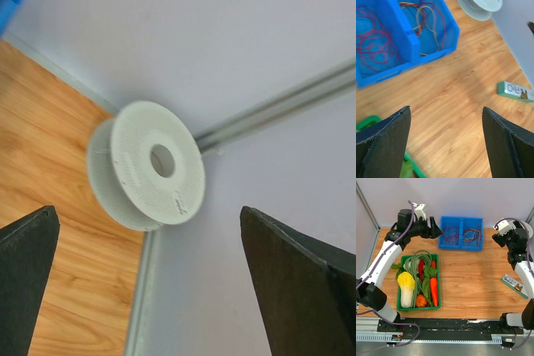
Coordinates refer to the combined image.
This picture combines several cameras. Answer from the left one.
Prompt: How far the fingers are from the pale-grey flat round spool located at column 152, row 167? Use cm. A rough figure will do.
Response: Something like 33 centimetres.

